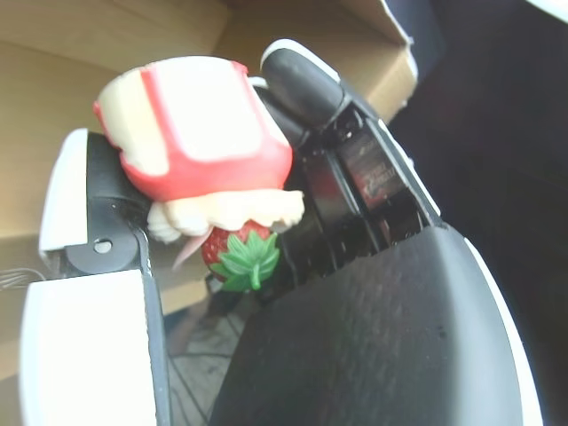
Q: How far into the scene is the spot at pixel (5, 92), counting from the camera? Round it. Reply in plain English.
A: The distance from the camera to the spot at pixel (5, 92) comes out to 8 in.
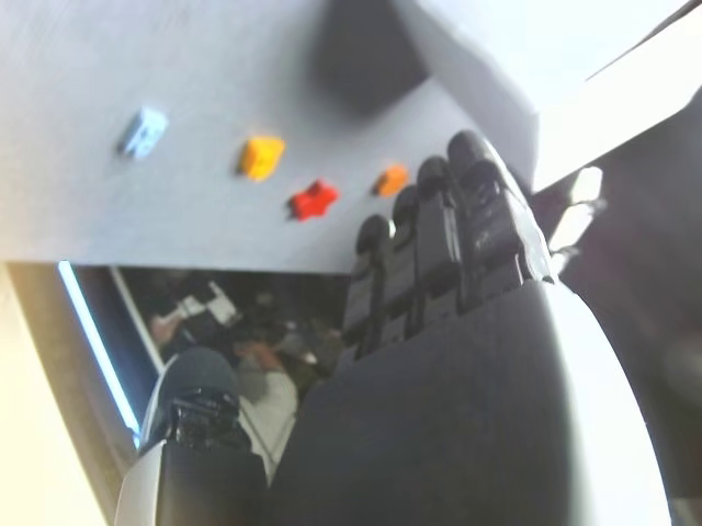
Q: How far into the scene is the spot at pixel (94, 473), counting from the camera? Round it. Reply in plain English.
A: The distance from the camera to the spot at pixel (94, 473) comes out to 17 in.
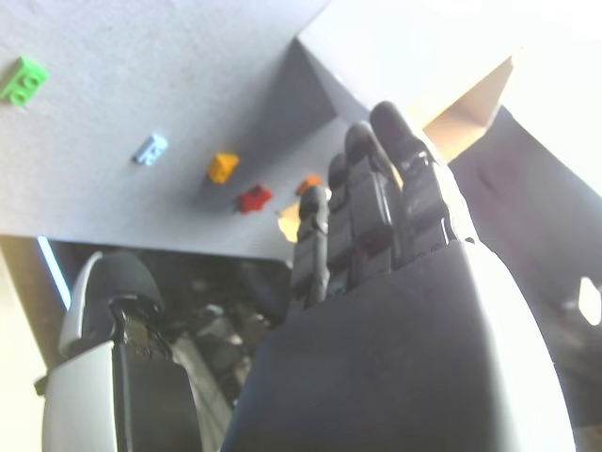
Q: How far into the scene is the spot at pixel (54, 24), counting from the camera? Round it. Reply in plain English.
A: The distance from the camera to the spot at pixel (54, 24) comes out to 8 in.
